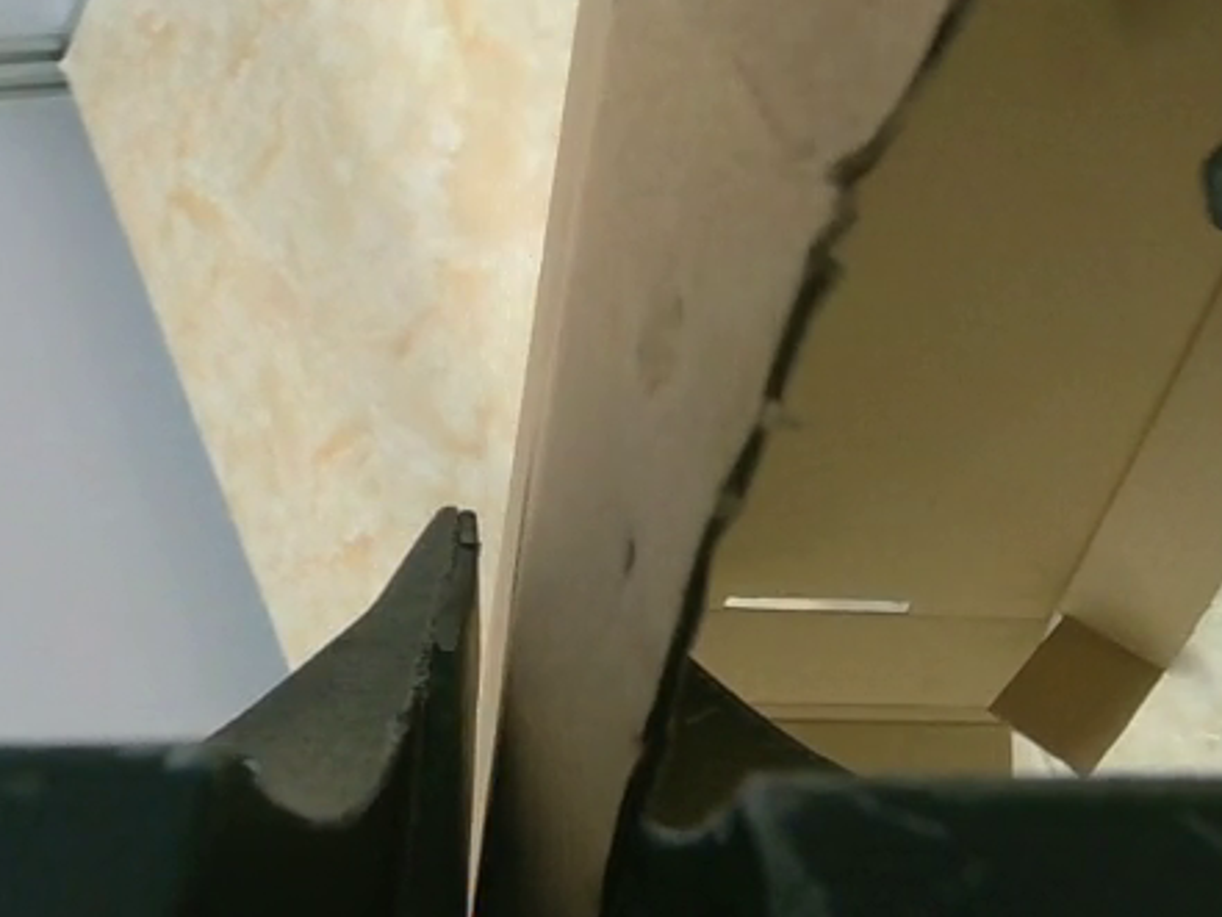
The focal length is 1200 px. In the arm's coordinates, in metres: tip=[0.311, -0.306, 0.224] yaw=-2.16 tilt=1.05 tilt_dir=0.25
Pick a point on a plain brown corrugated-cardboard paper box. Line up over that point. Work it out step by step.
Plain brown corrugated-cardboard paper box: pixel (1070, 361)
Spot straight below the gripper: (1170, 352)
Gap right in the picture: about -0.015 m
Gap up in the picture: about -0.003 m
Picture right, in the arm's axes = (cos(yaw), sin(yaw)) = (cos(-2.16), sin(-2.16)) = (-0.556, -0.831)
Picture up, in the arm's axes = (-sin(yaw), cos(yaw)) = (0.831, -0.556)
Move = gap right * picture right + gap up * picture up = -0.015 * (-0.556, -0.831) + (-0.003) * (0.831, -0.556) = (0.006, 0.014) m
Goal = tip + move = (0.311, -0.306) + (0.006, 0.014) = (0.317, -0.292) m
Length of the move = sqrt(0.006^2 + 0.014^2) = 0.015 m
Lined up already (within 0.02 m)? 0.015 < 0.02, so yes
